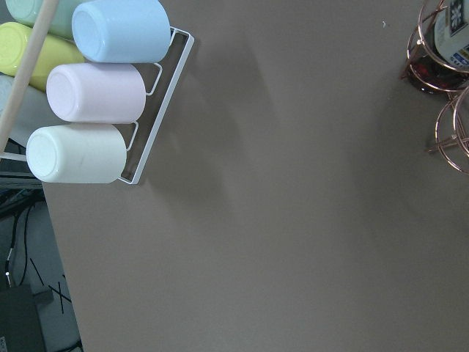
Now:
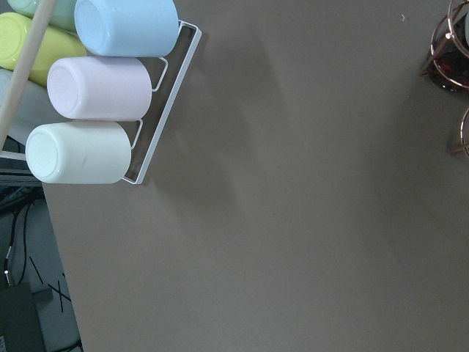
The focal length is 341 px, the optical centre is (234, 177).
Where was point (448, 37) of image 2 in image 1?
[418, 43]
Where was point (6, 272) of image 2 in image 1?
[7, 274]
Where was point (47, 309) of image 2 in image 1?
[47, 310]
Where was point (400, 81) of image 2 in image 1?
[381, 84]
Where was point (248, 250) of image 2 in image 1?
[238, 246]
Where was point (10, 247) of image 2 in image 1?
[11, 249]
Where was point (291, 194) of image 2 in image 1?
[279, 192]
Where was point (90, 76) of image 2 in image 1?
[87, 81]
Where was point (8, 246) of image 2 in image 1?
[9, 248]
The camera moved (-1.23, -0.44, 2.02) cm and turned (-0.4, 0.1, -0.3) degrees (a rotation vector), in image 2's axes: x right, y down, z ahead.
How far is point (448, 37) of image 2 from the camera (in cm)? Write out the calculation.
In image 1: (418, 43)
Lens distortion: small
Corrected for the turn = (418, 43) rotated by (0.4, -0.1, 0.3) degrees = (418, 41)
Disparity in x = 418 − 448 = -30 px
Pixels from centre = 418 − 234 = 184 px
Depth = (focal length × move right − pixels from centre × move ahead) / disparity = (341 × (-1.23) − 184 × 2.02) / (-30) = (-419.43 − 371.68) / (-30) = -791.11 / (-30) = 26.4 cm
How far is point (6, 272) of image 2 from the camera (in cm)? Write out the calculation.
In image 1: (7, 274)
Lens distortion: small
Corrected for the turn = (7, 274) rotated by (0.4, -0.1, 0.3) degrees = (6, 270)
Disparity in y = 270 − 272 = -2 px, too small to triangulate
Estimated depth ≈ 145.3 cm
